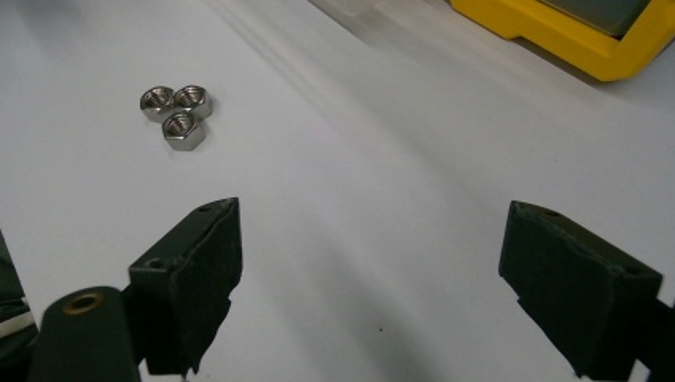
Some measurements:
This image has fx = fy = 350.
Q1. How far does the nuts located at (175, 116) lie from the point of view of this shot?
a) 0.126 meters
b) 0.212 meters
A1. b) 0.212 meters

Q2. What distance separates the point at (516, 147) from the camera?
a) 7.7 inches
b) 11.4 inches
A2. a) 7.7 inches

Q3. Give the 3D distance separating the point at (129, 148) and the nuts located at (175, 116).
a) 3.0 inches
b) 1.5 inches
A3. b) 1.5 inches

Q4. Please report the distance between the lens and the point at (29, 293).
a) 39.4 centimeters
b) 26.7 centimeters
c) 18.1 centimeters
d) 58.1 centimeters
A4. c) 18.1 centimeters

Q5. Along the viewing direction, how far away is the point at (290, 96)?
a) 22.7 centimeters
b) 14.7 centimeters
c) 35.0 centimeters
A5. a) 22.7 centimeters

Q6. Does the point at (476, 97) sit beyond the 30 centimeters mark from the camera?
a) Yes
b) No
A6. b) No

